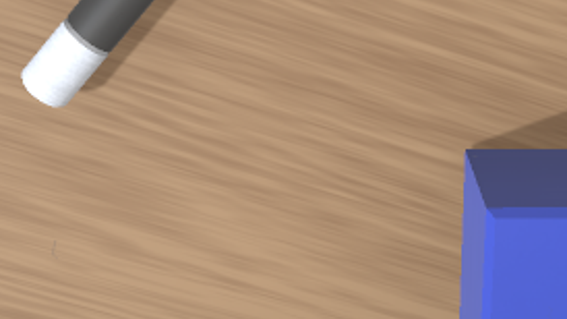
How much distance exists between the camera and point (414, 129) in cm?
19.3

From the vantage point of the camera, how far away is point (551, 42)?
18.6 cm

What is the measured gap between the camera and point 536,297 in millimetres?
164

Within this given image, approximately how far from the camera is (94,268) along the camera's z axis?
20.6 cm

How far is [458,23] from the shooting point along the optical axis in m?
0.186
